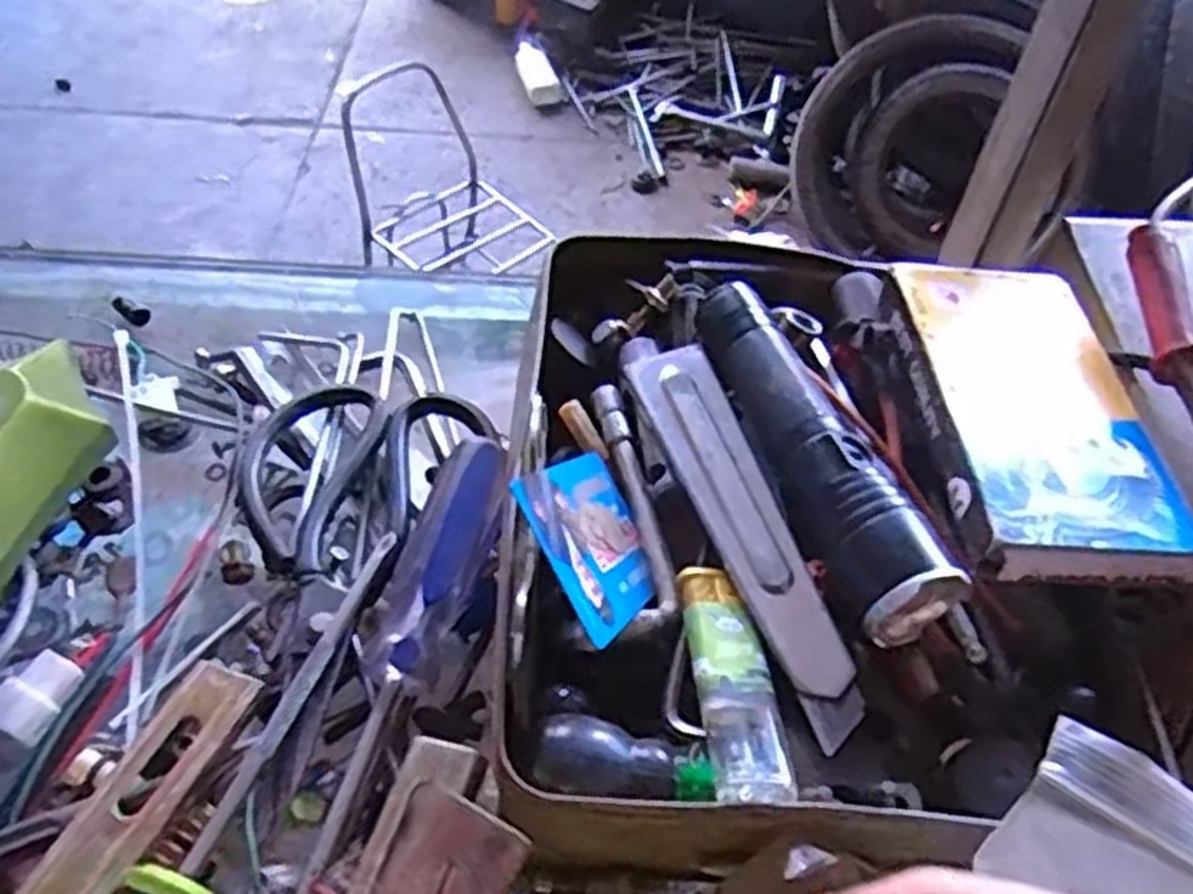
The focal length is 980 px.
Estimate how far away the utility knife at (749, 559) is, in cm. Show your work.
Edges: (655, 355), (855, 728)
Physical span parallel to the image plane ≈ 14.3 cm
Span in the image = √((855 − 655)² + (728 − 355)²) = 423 px
Depth = focal length × physical span ÷ span in the image = 980 × 14.3 ÷ 423 = 33.1 cm
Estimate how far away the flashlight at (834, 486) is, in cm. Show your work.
Edges: (700, 305), (930, 625)
Physical span parallel to the image plane ≈ 13.5 cm
Span in the image = √((930 − 700)² + (625 − 305)²) = 394 px
Depth = focal length × physical span ÷ span in the image = 980 × 13.5 ÷ 394 = 33.6 cm
